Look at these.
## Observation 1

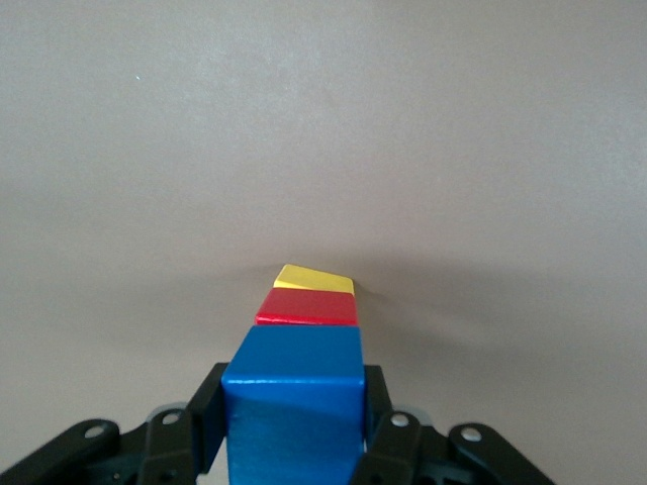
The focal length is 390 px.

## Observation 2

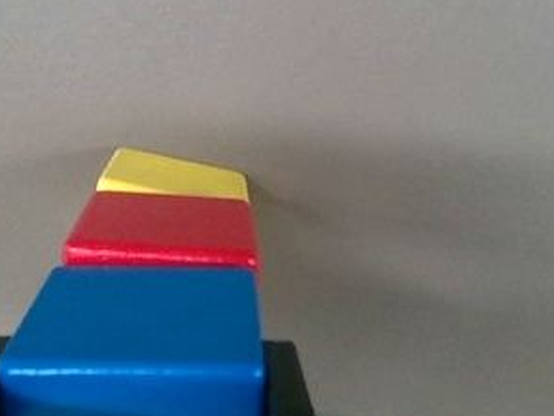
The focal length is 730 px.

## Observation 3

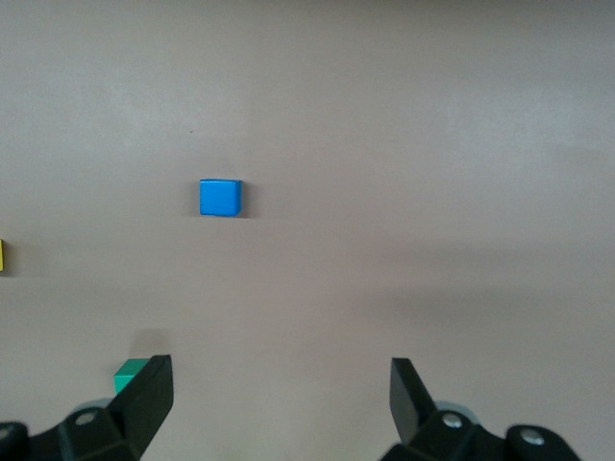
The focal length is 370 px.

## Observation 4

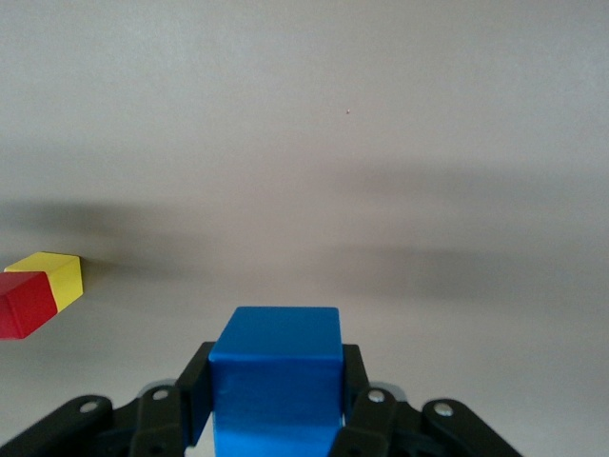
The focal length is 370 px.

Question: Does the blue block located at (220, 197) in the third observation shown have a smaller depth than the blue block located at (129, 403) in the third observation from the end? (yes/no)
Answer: No

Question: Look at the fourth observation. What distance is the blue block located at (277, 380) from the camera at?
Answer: 13.3 cm

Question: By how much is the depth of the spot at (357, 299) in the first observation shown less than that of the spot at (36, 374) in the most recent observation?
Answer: 19.9 cm

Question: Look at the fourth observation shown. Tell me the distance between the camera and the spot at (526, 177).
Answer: 35.9 cm

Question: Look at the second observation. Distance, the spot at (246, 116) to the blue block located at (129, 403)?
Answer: 15.1 cm

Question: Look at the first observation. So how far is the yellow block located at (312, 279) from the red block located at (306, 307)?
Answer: 5.7 cm

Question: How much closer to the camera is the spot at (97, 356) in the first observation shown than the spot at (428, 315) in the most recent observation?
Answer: 11.9 cm

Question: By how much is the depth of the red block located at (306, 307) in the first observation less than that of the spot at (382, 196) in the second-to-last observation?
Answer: 37.2 cm

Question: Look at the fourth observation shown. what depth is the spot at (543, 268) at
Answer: 38.8 cm

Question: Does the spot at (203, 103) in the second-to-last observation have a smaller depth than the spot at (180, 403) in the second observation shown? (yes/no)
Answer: No

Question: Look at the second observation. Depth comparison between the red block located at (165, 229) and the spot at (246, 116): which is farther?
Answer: The spot at (246, 116)

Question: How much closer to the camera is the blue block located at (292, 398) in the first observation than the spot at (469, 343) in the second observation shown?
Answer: 17.1 cm

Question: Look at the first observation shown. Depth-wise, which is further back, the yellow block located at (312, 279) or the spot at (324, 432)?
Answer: The yellow block located at (312, 279)

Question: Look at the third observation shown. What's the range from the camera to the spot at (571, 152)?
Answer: 56.1 cm

